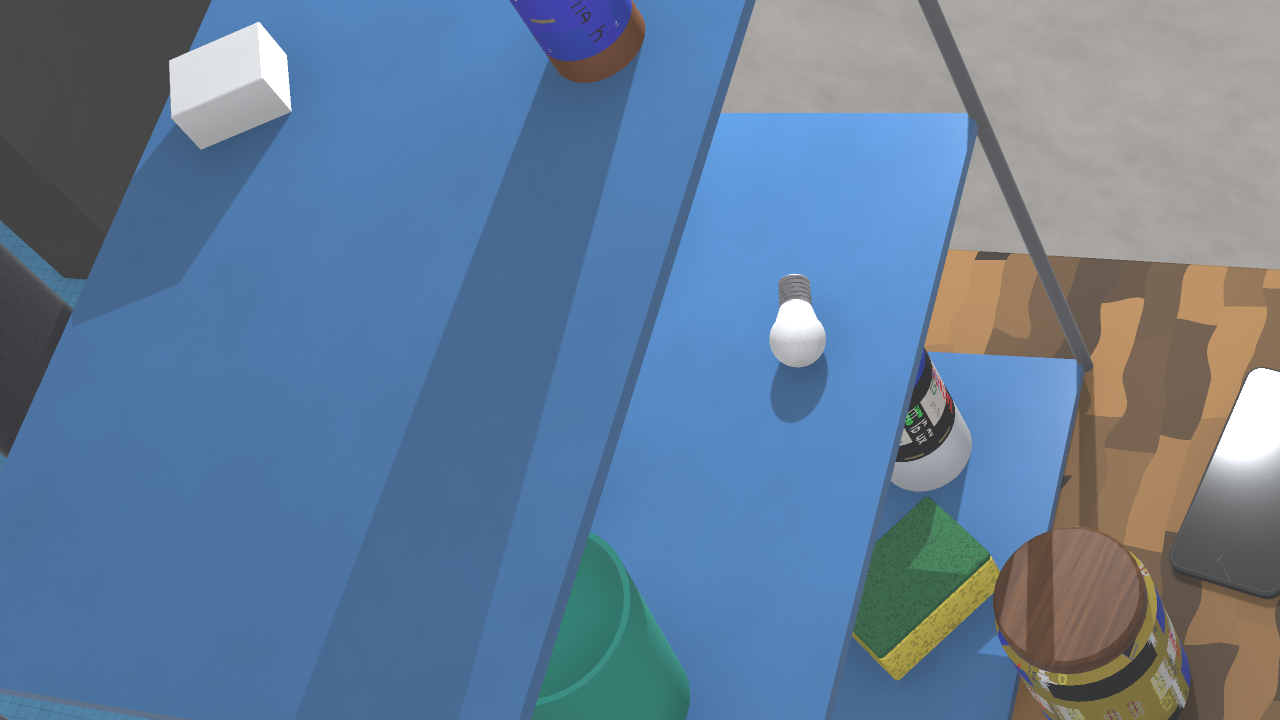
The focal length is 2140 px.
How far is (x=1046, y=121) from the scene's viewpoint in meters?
1.721

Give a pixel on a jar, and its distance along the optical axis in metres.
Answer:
[1089, 630], 1.123 metres

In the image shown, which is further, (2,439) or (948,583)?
(948,583)

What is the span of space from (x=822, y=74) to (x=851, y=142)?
2.006ft

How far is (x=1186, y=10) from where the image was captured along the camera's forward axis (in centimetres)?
154.3

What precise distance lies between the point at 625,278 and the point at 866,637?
49.3 centimetres

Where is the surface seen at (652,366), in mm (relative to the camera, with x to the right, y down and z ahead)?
(7, 3, 1136)

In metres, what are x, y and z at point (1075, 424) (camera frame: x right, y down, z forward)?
(0.271, 0.040, 1.333)

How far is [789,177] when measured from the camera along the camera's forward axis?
1.166 m

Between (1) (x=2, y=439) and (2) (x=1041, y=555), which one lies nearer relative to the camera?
(1) (x=2, y=439)

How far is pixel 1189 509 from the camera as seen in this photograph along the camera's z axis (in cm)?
126.6

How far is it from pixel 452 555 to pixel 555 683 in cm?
25.5

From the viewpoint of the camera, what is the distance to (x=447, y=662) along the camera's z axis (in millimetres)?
768

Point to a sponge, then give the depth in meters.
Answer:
(920, 587), 1.262 meters

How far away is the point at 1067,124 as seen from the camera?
1.715m

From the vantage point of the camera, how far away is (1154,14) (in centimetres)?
155.8

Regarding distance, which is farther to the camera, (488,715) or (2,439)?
(2,439)

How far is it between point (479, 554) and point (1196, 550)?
60.3 cm

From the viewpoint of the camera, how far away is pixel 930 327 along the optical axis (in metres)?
1.411
